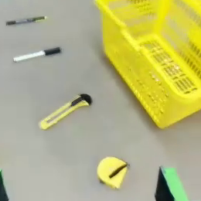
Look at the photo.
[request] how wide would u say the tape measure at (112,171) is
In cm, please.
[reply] 6.0 cm
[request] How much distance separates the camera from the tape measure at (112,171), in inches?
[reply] 22.2 in
